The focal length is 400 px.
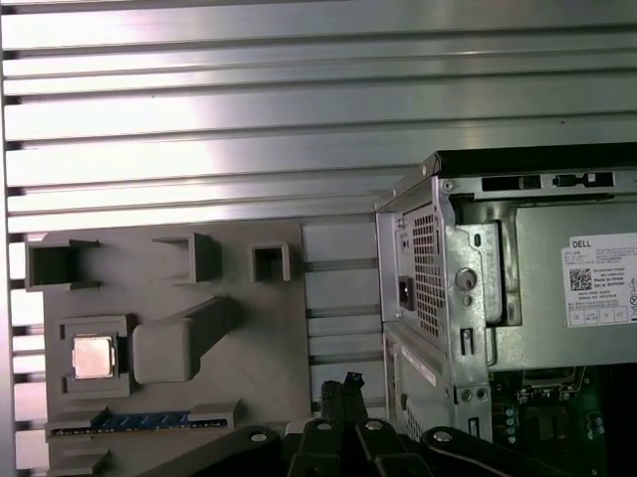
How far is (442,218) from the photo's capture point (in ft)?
0.564

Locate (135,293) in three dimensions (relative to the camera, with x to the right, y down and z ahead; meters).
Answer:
(-0.153, 0.042, 0.331)

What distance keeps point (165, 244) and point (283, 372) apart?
14.6 cm

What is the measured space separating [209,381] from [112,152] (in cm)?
21.4

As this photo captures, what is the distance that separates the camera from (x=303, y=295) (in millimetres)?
335

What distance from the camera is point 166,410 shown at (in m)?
0.328

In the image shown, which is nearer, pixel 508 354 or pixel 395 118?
pixel 508 354

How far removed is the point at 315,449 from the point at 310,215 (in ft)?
0.848

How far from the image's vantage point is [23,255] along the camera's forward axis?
338 millimetres

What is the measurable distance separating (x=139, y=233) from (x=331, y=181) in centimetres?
17.0

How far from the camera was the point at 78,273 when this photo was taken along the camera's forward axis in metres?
0.332

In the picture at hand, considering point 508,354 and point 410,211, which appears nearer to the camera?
point 508,354

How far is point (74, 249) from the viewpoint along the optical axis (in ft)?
1.089

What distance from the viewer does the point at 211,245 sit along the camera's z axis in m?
0.334

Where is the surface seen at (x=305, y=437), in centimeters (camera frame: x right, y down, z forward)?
(-0.3, 5.1, 10.3)

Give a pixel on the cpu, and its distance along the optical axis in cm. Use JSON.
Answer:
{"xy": [93, 356], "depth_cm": 31.5}

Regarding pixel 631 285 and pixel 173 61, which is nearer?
pixel 631 285

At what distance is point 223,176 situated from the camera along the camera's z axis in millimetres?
342
